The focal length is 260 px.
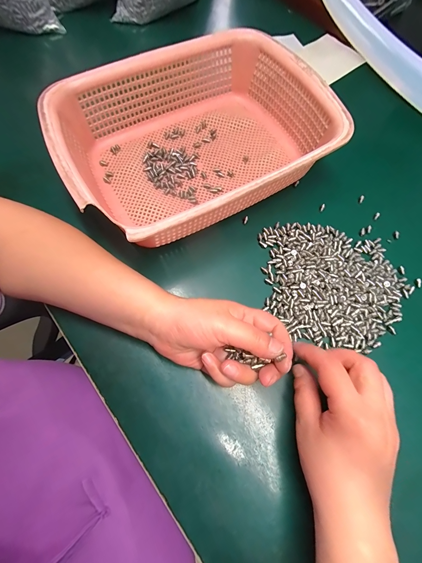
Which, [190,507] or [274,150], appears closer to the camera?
[190,507]

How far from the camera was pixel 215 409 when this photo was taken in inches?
9.68

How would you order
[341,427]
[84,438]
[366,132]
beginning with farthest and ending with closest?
1. [366,132]
2. [84,438]
3. [341,427]

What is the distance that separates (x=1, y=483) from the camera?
16.5 cm

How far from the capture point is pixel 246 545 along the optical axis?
211mm

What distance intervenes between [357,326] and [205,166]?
10.39 inches

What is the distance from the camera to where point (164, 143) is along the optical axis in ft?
1.152

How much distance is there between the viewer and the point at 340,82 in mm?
415

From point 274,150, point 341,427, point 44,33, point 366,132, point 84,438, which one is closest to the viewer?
point 341,427

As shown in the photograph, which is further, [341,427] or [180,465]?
[180,465]

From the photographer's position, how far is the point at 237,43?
33.0 cm

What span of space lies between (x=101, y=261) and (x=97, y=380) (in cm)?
11.5

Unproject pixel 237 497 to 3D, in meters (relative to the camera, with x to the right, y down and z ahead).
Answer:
(0.023, 0.185, 0.222)

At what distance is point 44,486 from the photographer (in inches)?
7.15

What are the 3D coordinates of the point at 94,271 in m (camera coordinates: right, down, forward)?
(-0.104, -0.009, 0.231)

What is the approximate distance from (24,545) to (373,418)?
0.786 ft

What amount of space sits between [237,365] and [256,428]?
0.258 ft

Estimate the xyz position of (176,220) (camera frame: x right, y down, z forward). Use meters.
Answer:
(-0.030, -0.053, 0.225)

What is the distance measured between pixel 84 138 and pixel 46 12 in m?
0.300

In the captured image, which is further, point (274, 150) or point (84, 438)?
point (274, 150)

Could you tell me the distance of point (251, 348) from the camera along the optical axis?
0.204 meters

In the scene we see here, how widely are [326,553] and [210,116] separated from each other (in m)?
0.469

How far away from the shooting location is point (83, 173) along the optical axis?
0.276m
